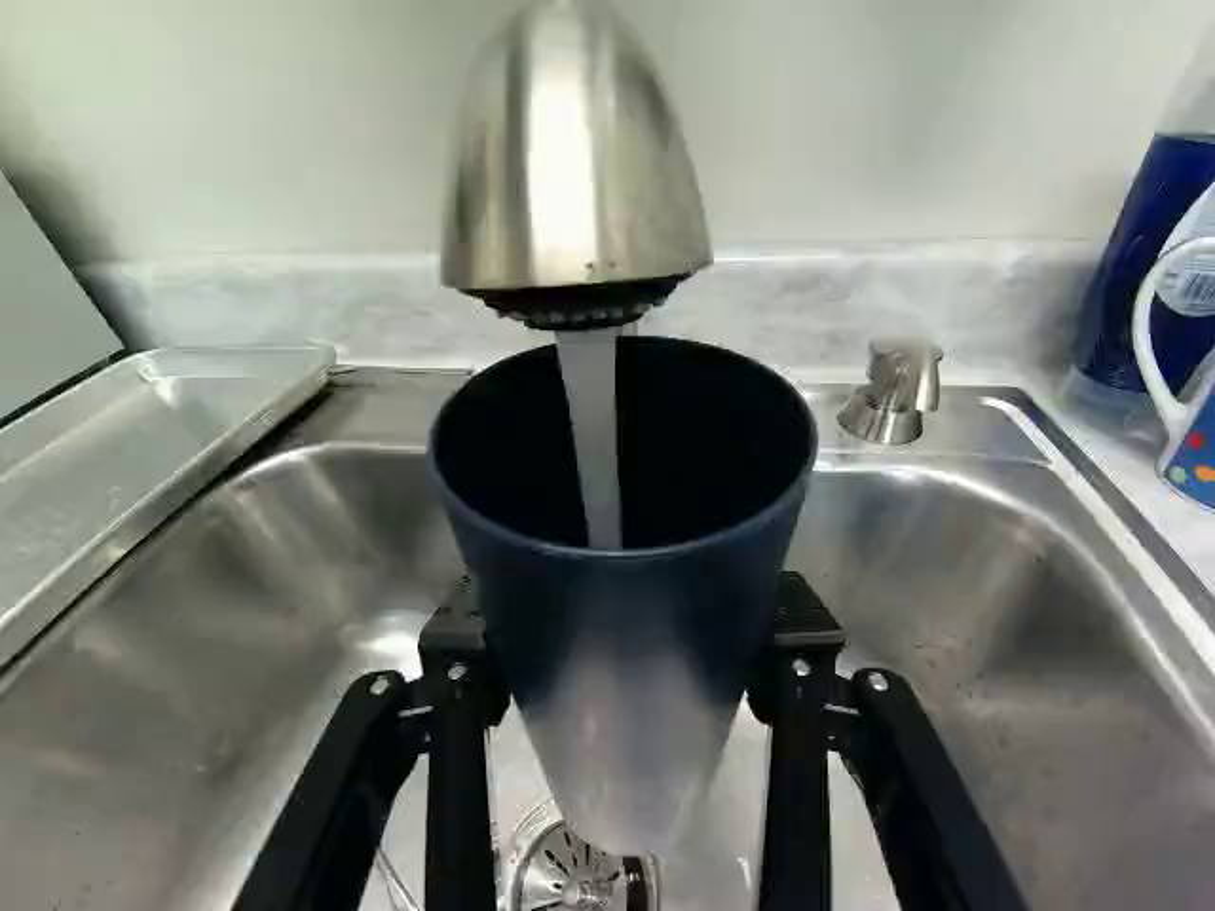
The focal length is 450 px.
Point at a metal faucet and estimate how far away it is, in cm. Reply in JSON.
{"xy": [576, 160], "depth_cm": 7.5}
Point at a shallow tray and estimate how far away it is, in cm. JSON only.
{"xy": [179, 445], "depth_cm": 34.5}
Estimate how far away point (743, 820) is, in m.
0.320
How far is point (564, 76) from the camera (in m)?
0.079
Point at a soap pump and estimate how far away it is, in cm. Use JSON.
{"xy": [893, 390], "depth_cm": 28.3}
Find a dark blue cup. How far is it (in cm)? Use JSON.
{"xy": [627, 655], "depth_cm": 8.1}
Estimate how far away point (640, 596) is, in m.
0.072
